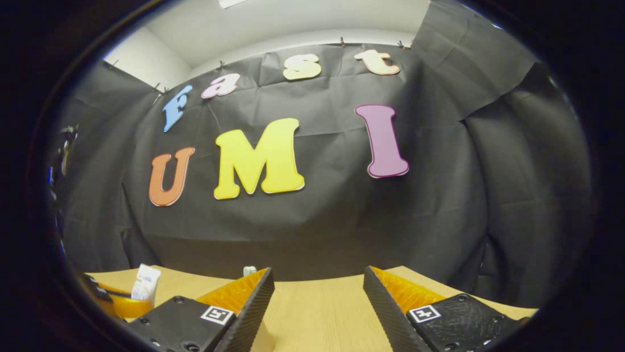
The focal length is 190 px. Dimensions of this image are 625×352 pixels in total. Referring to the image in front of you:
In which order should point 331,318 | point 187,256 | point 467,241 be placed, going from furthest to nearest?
point 187,256 > point 467,241 > point 331,318

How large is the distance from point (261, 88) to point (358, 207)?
78.9 centimetres

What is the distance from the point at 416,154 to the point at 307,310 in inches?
25.66

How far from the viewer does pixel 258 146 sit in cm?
67.4

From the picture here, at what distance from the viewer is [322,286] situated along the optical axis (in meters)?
0.47

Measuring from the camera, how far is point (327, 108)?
69.5 centimetres

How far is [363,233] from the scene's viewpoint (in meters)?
0.55

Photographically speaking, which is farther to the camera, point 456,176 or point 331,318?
point 456,176

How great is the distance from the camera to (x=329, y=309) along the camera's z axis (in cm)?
31.7

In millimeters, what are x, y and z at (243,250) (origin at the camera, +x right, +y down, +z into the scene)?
(-244, 285, 549)

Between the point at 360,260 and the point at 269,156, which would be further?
the point at 269,156

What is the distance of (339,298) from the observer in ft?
1.21

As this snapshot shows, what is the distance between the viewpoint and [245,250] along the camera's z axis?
0.55 m

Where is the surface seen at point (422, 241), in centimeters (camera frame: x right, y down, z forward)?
(39.7, 25.6, 52.4)

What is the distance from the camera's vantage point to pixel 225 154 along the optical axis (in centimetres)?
67.5

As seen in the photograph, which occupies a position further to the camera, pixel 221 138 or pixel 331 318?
pixel 221 138

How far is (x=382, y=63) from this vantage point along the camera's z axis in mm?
706

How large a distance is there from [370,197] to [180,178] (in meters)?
0.79

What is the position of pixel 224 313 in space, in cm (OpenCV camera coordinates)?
(-4.7, 7.7, 5.7)

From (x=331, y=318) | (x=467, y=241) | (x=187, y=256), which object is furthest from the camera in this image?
(x=187, y=256)

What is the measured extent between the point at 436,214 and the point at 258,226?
63.3cm

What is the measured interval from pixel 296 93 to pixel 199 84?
28.90 inches

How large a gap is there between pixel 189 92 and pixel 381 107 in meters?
1.16
